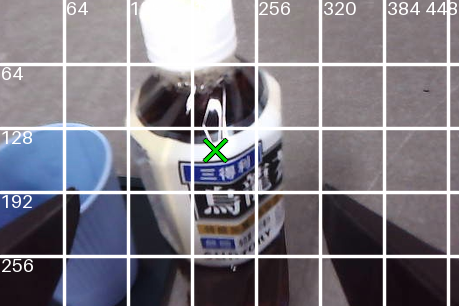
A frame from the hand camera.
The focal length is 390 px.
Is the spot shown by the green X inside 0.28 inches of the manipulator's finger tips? no
